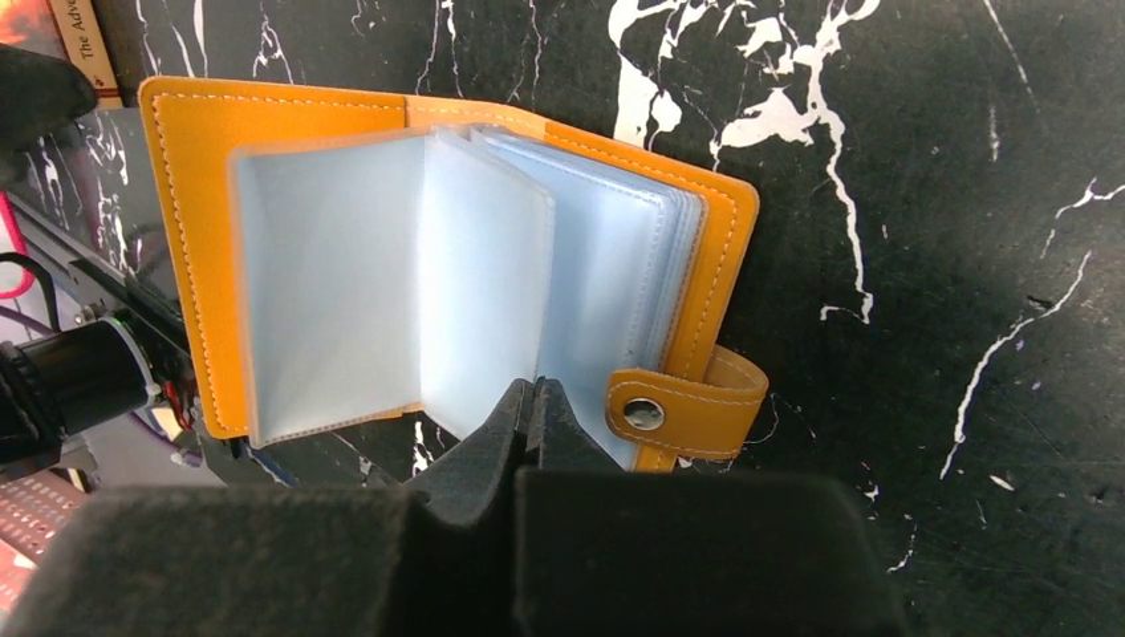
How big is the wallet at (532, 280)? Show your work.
True size ≈ 13.7 cm
Edges: (174, 258), (730, 293)
Apparent size = sqrt((730 - 174)^2 + (293 - 258)^2) = 557 px
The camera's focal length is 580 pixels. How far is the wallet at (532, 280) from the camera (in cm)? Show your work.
Depth = focal length * true size / apparent size = 580 * 13.7 / 557 = 14.3 cm
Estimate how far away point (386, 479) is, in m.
0.27
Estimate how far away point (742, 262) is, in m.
0.13
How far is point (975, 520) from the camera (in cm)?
12.5
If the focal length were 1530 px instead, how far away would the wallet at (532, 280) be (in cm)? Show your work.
Depth = focal length * true size / apparent size = 1530 * 13.7 / 557 = 37.6 cm
